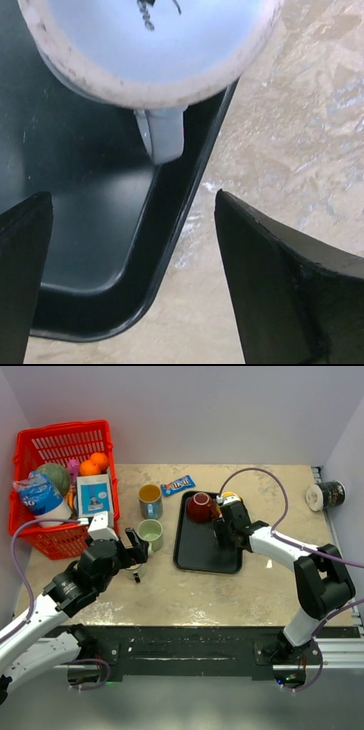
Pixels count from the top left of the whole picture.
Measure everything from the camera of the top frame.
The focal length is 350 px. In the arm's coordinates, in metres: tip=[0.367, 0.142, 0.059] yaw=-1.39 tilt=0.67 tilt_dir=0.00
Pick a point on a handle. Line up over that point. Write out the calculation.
Handle: pixel (162, 130)
Spot straight below the gripper: (122, 172)
Error right in the picture: about 0.010 m
Error up in the picture: about 0.032 m
Picture right, in the arm's axes = (cos(yaw), sin(yaw)) = (cos(-1.39), sin(-1.39)) = (0.180, -0.984)
Picture up, in the arm's axes = (-sin(yaw), cos(yaw)) = (0.984, 0.180)
Move = error right * picture right + error up * picture up = 0.010 * (0.180, -0.984) + 0.032 * (0.984, 0.180) = (0.033, -0.004) m
Goal = tip + move = (0.367, 0.142) + (0.033, -0.004) = (0.400, 0.138) m
Length of the move = sqrt(0.033^2 + (-0.004)^2) = 0.033 m
Lined up before moving (within 0.02 m)? 0.033 >= 0.02, so no
